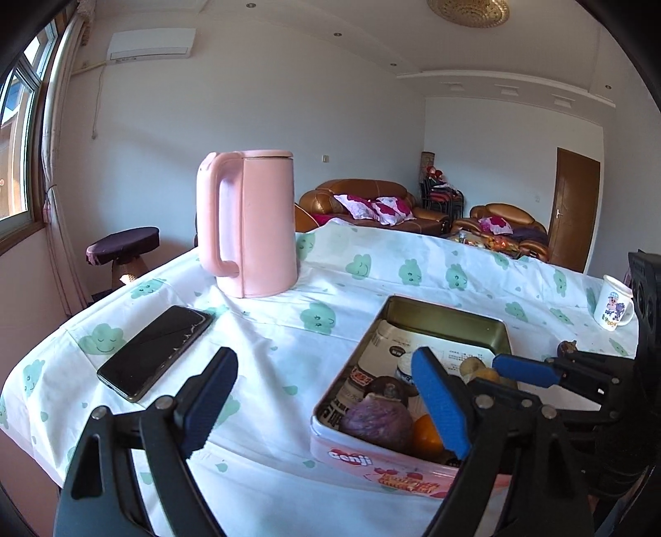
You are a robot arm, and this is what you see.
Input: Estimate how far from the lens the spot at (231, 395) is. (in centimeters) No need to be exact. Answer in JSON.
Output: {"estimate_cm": 20}
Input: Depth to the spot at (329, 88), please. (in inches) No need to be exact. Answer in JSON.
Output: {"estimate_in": 97}
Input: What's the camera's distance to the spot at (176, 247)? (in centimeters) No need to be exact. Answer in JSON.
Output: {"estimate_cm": 201}
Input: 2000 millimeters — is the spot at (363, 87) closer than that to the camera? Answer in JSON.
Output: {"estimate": false}
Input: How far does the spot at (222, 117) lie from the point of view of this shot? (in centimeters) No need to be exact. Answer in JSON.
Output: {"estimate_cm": 185}
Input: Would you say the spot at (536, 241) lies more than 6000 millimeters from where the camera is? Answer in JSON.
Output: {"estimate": false}
